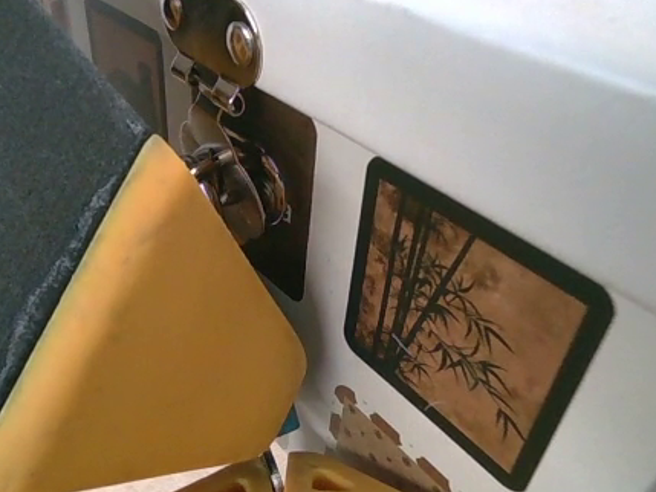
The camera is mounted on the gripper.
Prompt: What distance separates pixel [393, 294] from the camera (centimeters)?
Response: Estimated at 6.8 cm.

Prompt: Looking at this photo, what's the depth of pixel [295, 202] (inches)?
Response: Roughly 2.9 in.

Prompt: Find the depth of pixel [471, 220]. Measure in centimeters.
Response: About 5.6 cm from the camera.

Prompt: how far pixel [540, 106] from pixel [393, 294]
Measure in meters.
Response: Best guess: 0.027 m.

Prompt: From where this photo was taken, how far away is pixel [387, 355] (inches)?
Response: Maybe 2.9 in.

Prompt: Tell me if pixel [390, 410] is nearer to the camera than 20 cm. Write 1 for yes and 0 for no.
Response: 1

